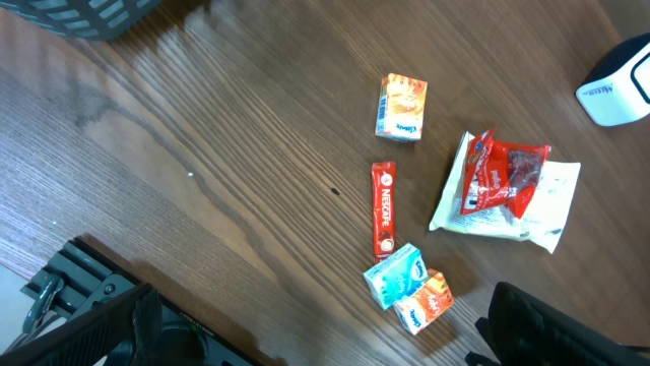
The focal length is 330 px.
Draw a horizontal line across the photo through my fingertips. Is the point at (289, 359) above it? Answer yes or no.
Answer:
no
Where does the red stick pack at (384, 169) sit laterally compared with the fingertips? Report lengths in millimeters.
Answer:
right 74
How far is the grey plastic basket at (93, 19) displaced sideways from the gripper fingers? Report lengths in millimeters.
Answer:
left 190
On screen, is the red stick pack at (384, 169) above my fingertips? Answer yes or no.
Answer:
yes
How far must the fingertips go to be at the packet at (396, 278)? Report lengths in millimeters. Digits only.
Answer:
327
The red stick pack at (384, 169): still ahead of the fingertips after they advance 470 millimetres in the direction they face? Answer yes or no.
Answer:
no
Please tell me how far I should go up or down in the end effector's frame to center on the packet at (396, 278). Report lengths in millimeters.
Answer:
down 206
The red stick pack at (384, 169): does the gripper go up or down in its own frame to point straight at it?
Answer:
down
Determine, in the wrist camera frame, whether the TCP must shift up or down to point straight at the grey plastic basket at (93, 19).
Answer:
up
